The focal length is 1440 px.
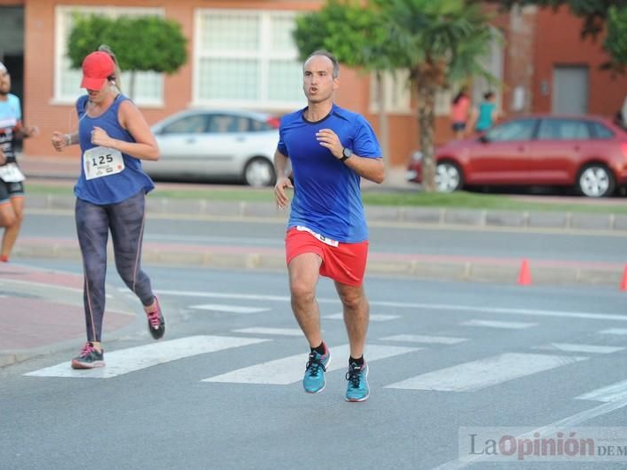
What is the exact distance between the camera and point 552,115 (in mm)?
25682

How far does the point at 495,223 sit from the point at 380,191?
5.83 m

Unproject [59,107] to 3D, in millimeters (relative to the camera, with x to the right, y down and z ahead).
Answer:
(-6189, -3116, 35181)

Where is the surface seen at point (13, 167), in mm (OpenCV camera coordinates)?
(-2810, -636, 13533)

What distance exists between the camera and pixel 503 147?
25.8m

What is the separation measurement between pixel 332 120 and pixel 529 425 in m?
1.82

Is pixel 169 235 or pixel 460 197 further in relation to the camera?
pixel 460 197

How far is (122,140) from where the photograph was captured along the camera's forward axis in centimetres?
860

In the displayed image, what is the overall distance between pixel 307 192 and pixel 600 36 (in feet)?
122

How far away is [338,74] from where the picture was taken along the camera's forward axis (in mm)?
7476

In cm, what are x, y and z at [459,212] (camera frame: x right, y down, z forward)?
(209, -32, 2064)

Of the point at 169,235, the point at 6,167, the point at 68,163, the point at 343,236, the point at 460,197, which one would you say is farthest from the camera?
the point at 68,163

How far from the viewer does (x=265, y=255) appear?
1531 cm

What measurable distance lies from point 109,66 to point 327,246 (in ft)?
6.64

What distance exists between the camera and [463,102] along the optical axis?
100ft

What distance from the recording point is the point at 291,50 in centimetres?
3432

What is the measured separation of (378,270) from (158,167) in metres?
13.2

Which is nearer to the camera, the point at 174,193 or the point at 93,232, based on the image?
the point at 93,232

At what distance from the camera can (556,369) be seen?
28.7ft

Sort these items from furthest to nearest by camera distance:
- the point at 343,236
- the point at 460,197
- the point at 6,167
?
the point at 460,197, the point at 6,167, the point at 343,236

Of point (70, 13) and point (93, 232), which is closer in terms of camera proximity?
point (93, 232)

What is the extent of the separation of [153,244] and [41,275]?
4.01m

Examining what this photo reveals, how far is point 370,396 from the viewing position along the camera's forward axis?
775 cm
